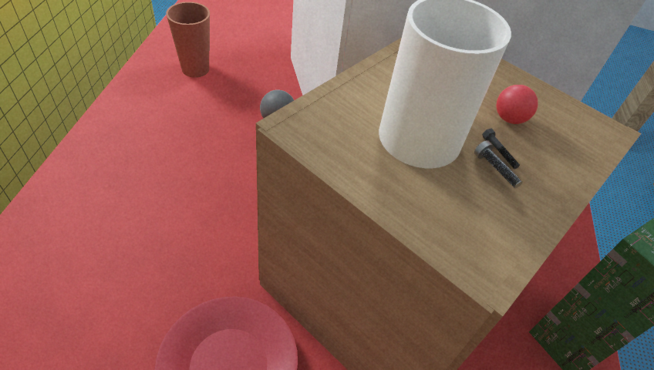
In three-dimensional space, how far apart are the point at 134,277 and the bolt at pixel 500,147, in m?
0.443

How far does the camera sit from the bolt at pixel 500,147, in m?
0.401

How far from the camera would you say the cup at pixel 190,36 is, in m?
0.768

Could you estimate how far the point at 134,277 is from the camera, in m?
0.587

The mug at pixel 440,79 or the ball at pixel 517,104: which one is nearer the camera?
mug

Depth of the point at 374,5 from the viewer, in m?
0.547

